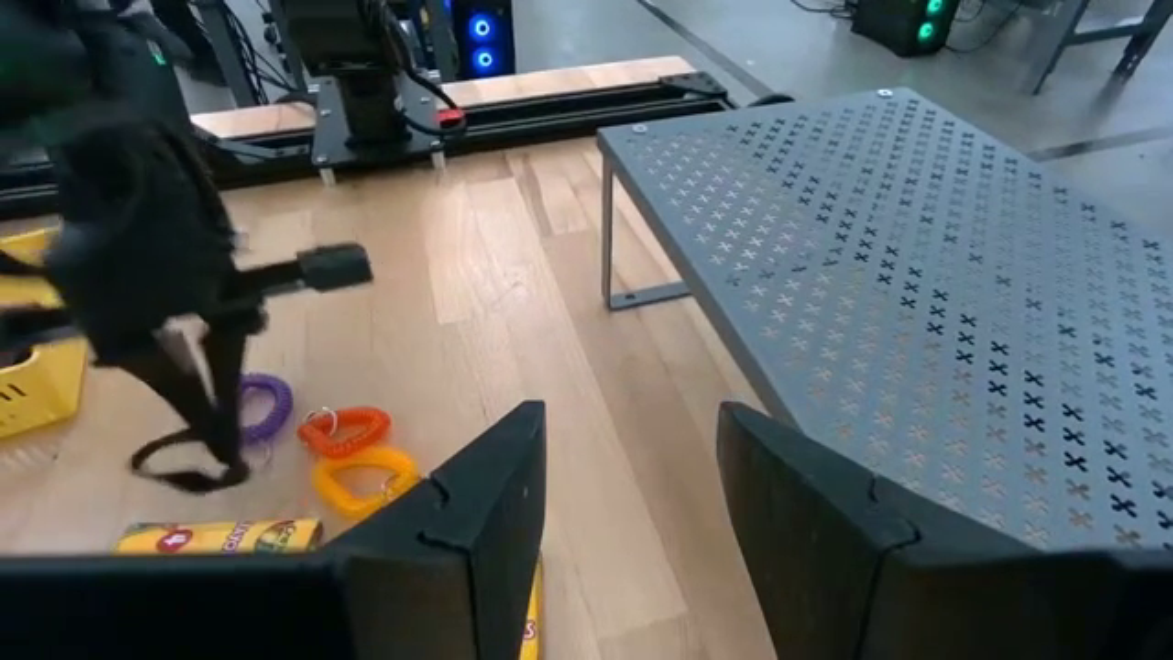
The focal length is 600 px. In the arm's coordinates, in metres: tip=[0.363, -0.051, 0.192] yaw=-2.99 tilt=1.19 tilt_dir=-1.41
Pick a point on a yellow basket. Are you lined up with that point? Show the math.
Yellow basket: at (39, 382)
Going straight down, the gripper lands at: (630, 600)
Gap right in the image ≈ -0.330 m
Gap up in the image ≈ 0.160 m
Image right, in the arm's axes = (cos(yaw), sin(yaw)) = (cos(-2.99), sin(-2.99)) = (-0.989, -0.151)
Image up, in the arm's axes = (-sin(yaw), cos(yaw)) = (0.151, -0.989)
Move = gap right × image right + gap up × image up = -0.330 × (-0.989, -0.151) + 0.160 × (0.151, -0.989) = (0.351, -0.108) m
New position = tip + move = (0.363, -0.051) + (0.351, -0.108) = (0.714, -0.159) m
Length of the move = √(0.351² + (-0.108)²) = 0.367 m
Lined up (within 0.02 m)? 0.367 ≥ 0.02, so no
